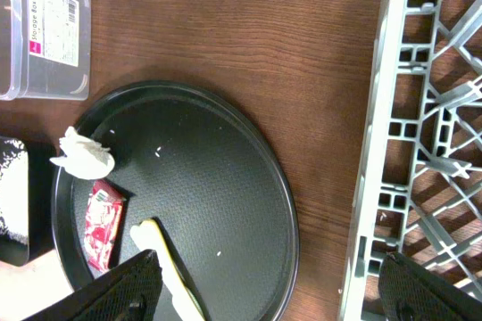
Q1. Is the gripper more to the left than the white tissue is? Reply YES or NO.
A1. NO

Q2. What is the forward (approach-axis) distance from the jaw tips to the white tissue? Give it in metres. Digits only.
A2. 0.252

